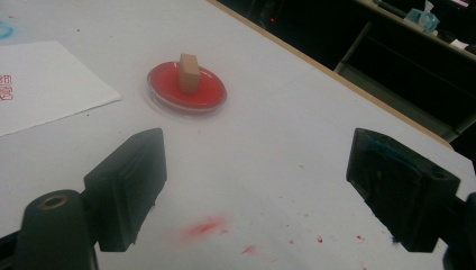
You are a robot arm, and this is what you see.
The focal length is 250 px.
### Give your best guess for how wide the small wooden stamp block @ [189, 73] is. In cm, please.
Roughly 1.8 cm

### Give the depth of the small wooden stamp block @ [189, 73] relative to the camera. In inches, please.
Roughly 8.5 in

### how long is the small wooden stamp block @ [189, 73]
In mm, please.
Roughly 39 mm

